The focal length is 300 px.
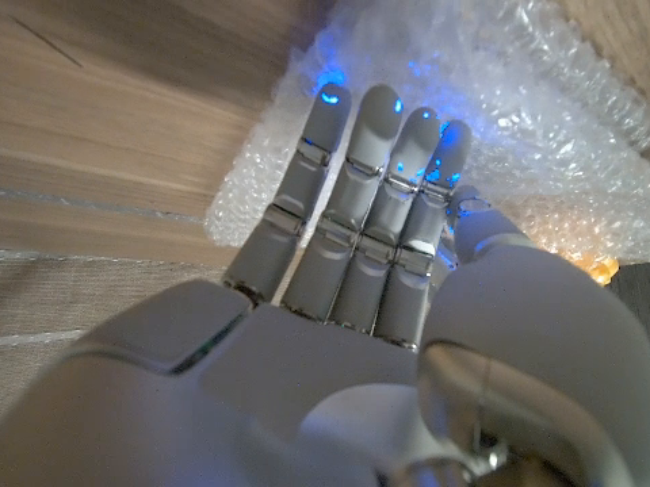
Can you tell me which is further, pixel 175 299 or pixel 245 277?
pixel 245 277

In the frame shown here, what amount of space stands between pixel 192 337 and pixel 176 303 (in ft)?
0.034

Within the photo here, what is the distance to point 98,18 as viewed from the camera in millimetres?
118

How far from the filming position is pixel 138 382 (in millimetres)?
56

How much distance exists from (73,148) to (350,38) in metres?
0.182

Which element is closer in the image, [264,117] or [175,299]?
[175,299]

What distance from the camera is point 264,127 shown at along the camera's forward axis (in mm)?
162

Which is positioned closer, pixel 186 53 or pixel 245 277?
pixel 245 277

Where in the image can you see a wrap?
[585, 254]

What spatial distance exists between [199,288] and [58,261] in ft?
1.843

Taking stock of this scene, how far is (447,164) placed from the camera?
10.8cm

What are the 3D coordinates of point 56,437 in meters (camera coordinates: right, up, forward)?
(-0.039, -0.027, 0.050)

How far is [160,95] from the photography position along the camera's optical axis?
0.502 ft

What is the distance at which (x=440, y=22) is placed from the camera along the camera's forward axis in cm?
10.1

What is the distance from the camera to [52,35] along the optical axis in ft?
0.419

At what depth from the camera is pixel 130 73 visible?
0.141 meters

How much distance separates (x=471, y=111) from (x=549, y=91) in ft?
0.100

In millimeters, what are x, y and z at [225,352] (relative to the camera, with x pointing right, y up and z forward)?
(-19, -21, 64)
